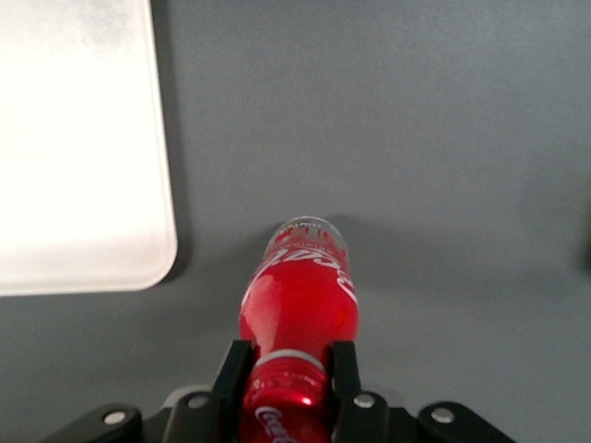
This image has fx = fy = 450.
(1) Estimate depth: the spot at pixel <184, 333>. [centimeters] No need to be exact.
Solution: 35 centimeters
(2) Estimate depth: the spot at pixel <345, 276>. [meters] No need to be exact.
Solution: 0.20 meters
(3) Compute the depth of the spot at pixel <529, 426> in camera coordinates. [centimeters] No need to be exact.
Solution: 36 centimeters
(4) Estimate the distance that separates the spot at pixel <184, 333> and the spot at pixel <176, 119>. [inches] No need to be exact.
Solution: 6 inches
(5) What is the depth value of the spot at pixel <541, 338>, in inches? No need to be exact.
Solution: 13 inches
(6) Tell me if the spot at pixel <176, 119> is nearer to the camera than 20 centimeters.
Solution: no
